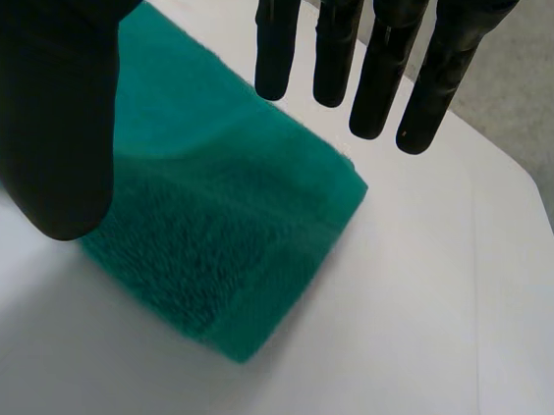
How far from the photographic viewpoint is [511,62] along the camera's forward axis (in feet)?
1.823

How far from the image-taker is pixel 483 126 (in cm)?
60.9

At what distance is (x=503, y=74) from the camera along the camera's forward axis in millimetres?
567

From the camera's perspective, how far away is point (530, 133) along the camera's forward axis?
1.927 feet
